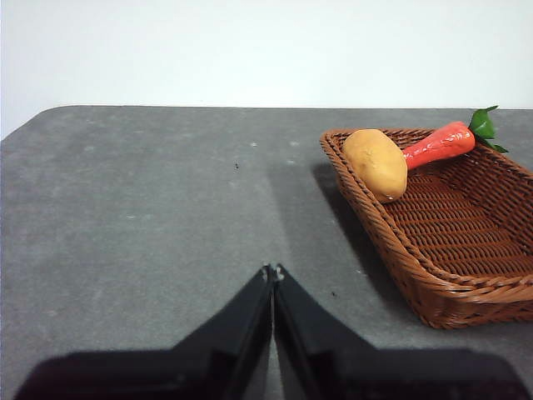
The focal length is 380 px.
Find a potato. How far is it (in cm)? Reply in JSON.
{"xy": [376, 158], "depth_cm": 38.5}
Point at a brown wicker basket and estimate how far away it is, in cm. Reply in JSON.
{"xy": [454, 241], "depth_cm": 36.1}
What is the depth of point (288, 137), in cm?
60.8
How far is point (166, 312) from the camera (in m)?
0.28
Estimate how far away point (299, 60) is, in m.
0.71
